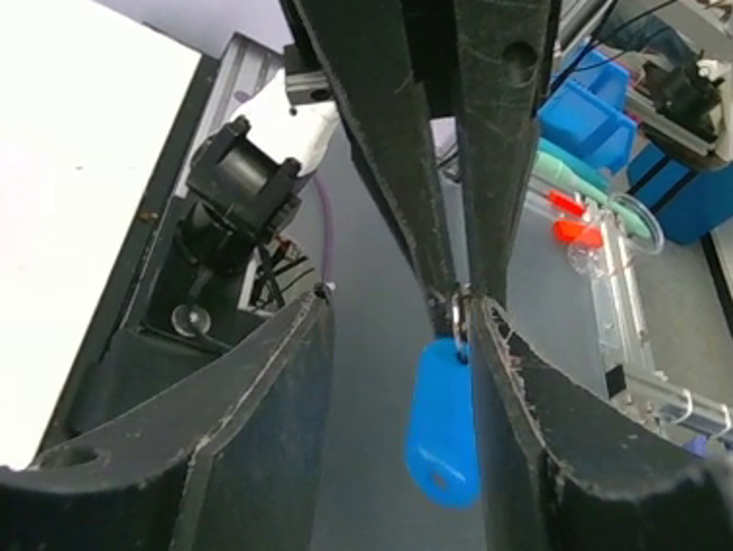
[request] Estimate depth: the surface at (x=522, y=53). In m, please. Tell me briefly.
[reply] The z-distance from the camera to the surface at (x=522, y=53) is 0.154 m.
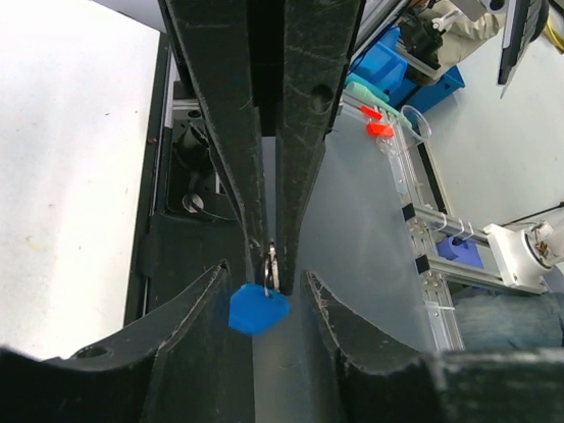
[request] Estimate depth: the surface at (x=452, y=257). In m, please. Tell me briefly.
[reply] The z-distance from the camera to the surface at (x=452, y=257) is 0.851 m.
